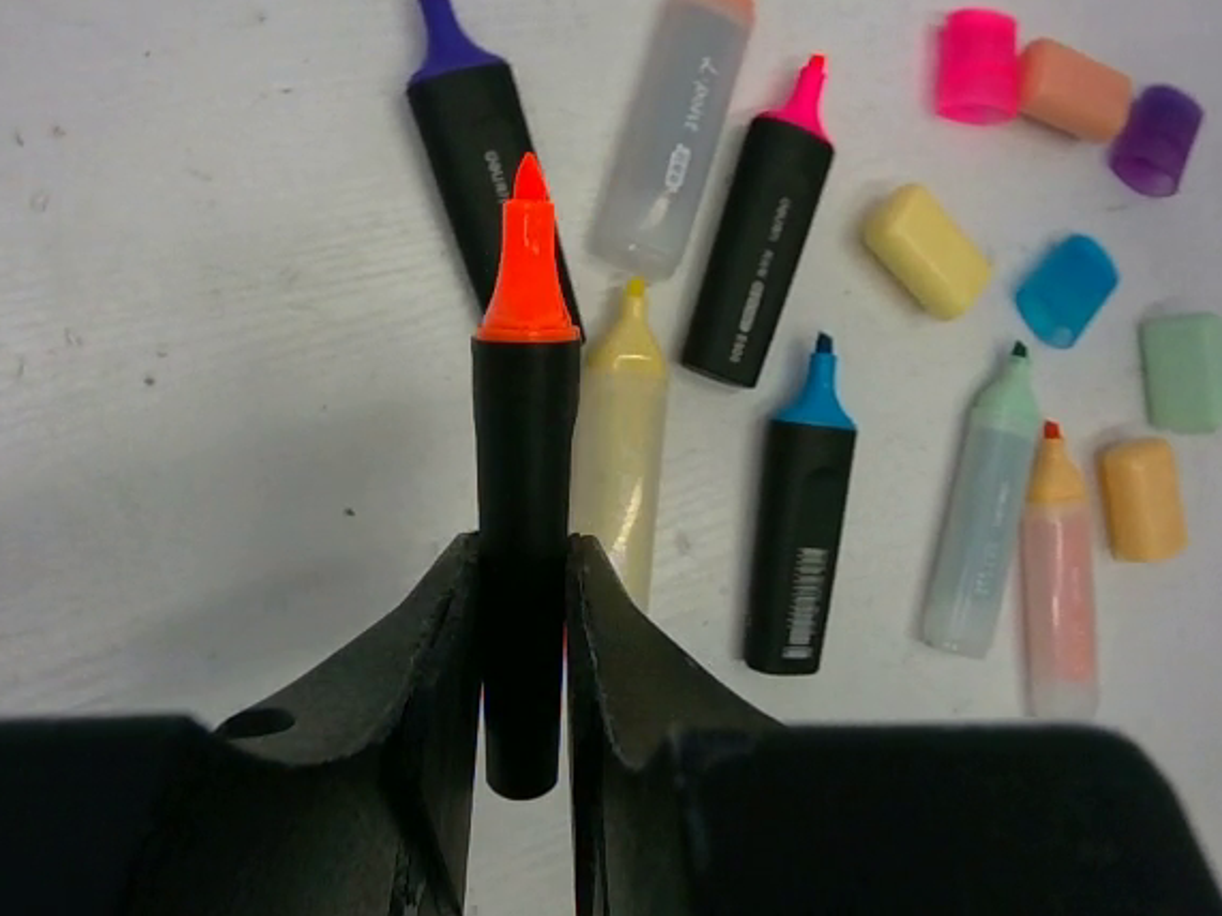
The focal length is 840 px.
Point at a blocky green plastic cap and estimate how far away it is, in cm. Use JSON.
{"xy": [1186, 354], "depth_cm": 28.9}
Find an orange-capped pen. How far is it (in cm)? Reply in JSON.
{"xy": [525, 345], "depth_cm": 11.6}
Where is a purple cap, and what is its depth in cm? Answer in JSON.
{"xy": [1150, 157], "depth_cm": 28.5}
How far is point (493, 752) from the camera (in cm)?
13.2
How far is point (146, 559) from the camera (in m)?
0.192
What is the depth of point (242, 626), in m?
0.199
